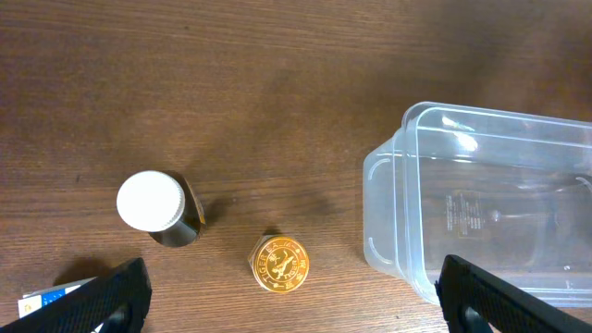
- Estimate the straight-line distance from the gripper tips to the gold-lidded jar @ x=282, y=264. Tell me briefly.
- roughly 4.7 in
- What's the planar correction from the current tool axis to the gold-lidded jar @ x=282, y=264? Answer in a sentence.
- It's 0.4 in left and 3.2 in down in the gripper's frame.
